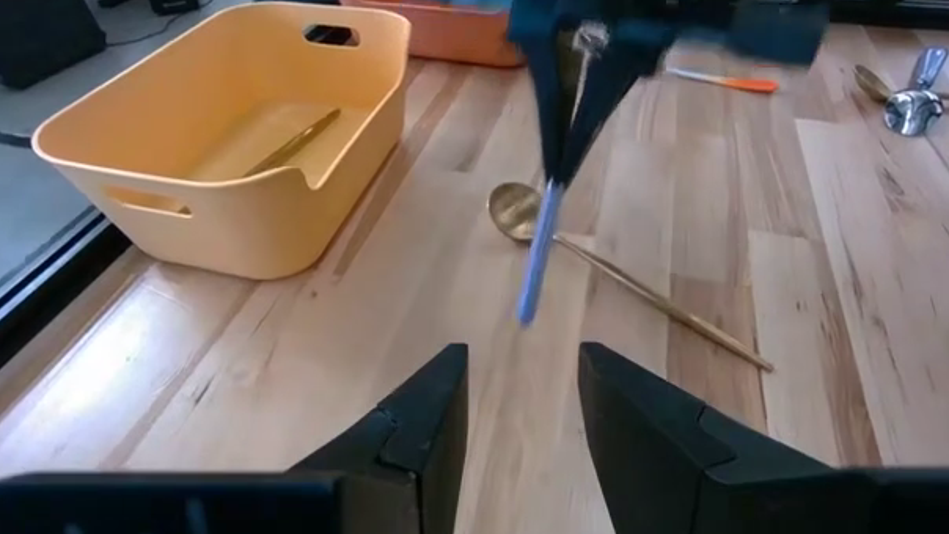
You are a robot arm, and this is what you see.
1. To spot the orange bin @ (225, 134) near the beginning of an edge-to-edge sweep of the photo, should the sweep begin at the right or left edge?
left
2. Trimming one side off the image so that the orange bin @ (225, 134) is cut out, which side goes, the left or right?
left
